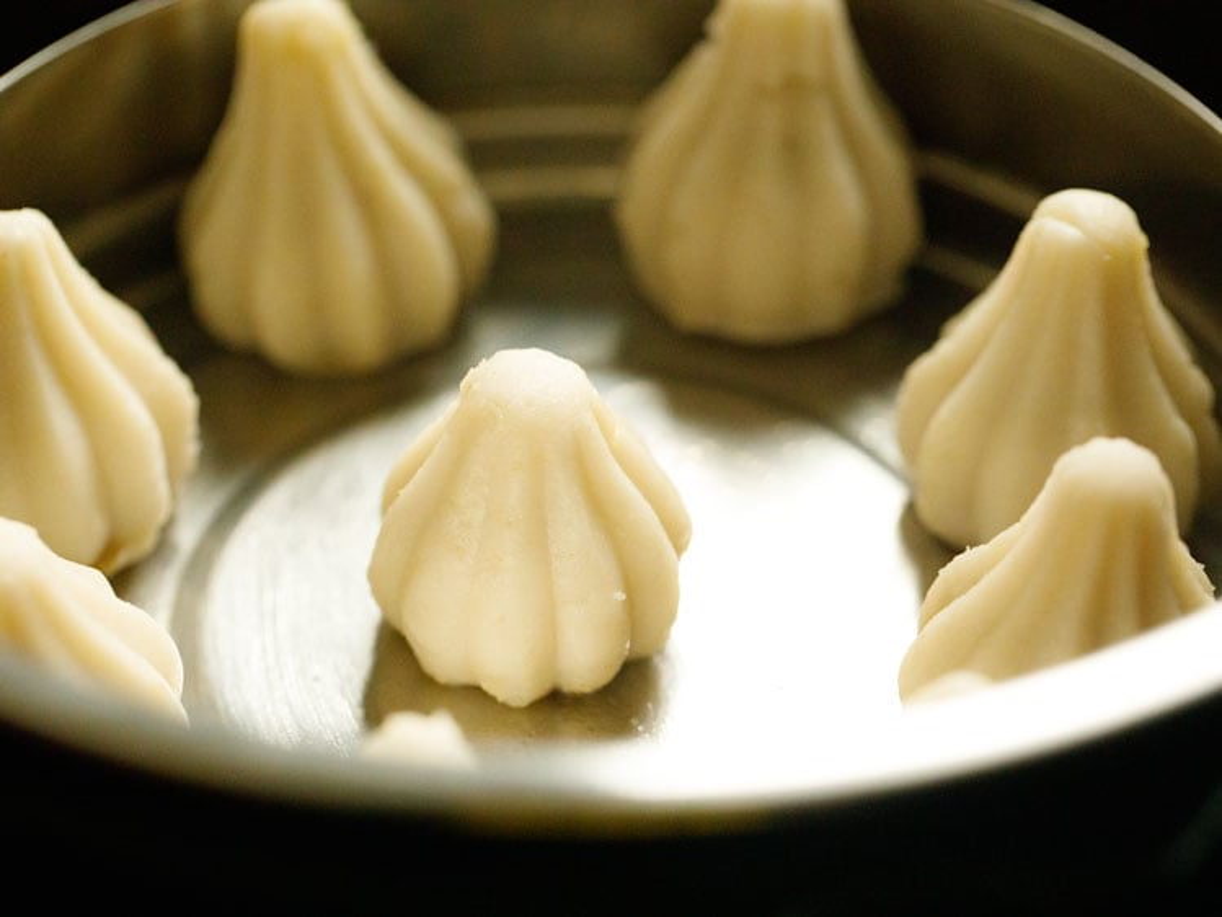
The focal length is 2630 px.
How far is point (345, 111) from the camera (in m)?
0.395
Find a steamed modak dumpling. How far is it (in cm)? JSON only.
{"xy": [529, 536], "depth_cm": 34.0}
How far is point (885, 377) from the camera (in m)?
0.412
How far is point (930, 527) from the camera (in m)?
0.381
